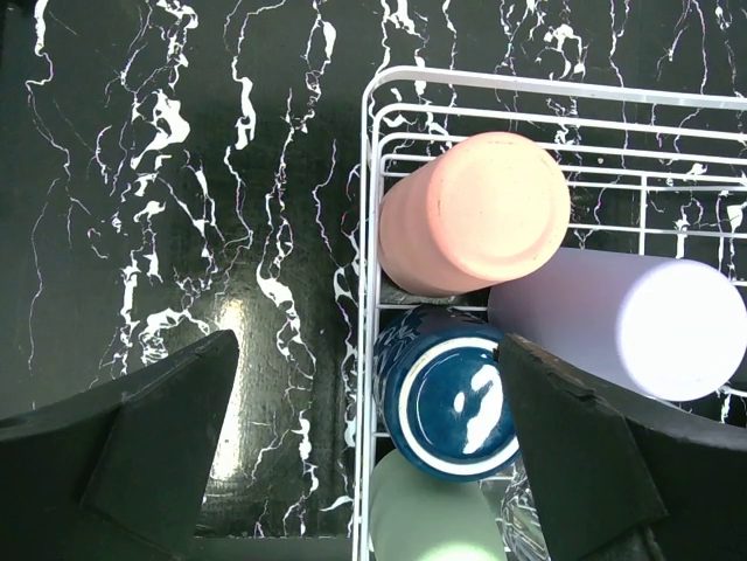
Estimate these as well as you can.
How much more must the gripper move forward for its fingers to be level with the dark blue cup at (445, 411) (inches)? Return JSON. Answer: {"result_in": 0.7}
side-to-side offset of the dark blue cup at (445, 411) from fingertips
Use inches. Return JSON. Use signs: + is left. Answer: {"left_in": -1.4}
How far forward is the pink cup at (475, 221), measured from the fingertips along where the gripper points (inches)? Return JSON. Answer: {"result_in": 2.2}
